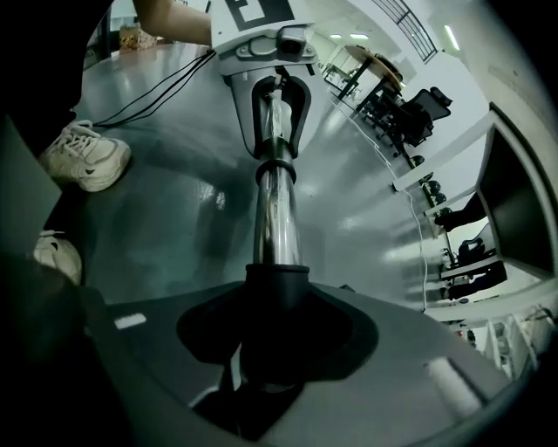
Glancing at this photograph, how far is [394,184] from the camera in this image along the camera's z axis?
1.943 feet
